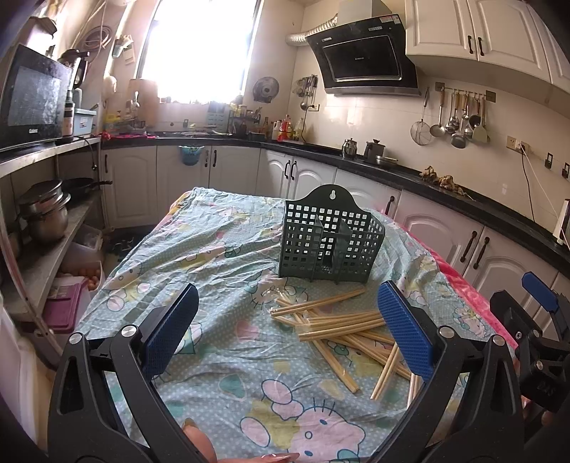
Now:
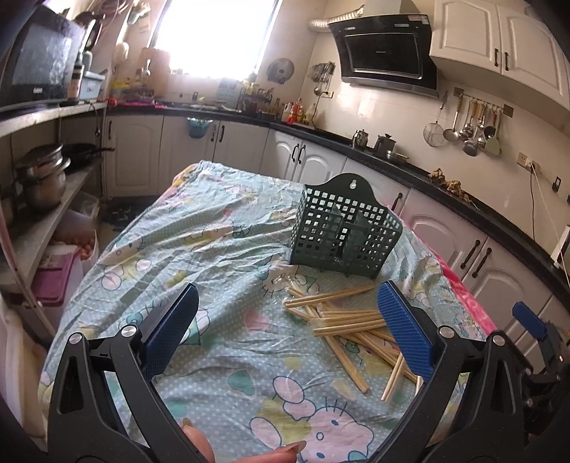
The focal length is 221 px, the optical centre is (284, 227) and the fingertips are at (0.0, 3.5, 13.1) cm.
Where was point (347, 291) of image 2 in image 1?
[336, 297]
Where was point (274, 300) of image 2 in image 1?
[263, 311]
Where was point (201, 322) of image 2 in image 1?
[195, 334]
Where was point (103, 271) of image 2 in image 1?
[107, 295]
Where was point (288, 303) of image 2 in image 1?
[274, 312]
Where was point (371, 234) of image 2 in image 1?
[355, 240]
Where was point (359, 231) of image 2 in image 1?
[343, 239]
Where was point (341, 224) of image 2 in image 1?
[324, 235]
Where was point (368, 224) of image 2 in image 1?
[351, 231]
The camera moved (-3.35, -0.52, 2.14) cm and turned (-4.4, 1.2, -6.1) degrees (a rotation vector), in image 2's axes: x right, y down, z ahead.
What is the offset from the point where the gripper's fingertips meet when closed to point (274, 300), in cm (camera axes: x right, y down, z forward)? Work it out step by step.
Same point in image 1: (263, 311)
Lens distortion: small
Corrected for the turn = (263, 311) rotated by (4.4, -1.2, 6.1) degrees = (251, 289)
Parallax in x = 251 - 274 = -23 px
Pixels from centre = 251 - 284 = -33 px
Depth = (focal length * move right - pixels from centre * move ahead) / parallax = (221 * (-3.35) - (-33) * 2.14) / (-23) = (-740.35 - (-70.62)) / (-23) = -669.73 / (-23) = 29.1 cm
Right of the camera ~ -1.4 cm
Down from the camera ~ 10.0 cm
Offset = (right, down, depth) - fingertips = (-1.4, 10.0, 29.1) - (0.0, 3.5, 13.1) = (-1.4, 6.5, 16.0) cm
Between the fingers? no
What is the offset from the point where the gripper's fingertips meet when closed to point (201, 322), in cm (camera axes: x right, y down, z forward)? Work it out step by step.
Same point in image 1: (195, 334)
Lens distortion: too large to triangulate
Depth by eye ~ 21.3 cm
Right of the camera ~ -9.2 cm
Down from the camera ~ 10.5 cm
Offset = (right, down, depth) - fingertips = (-9.2, 10.5, 21.3) - (0.0, 3.5, 13.1) = (-9.2, 7.0, 8.2) cm
Between the fingers? no
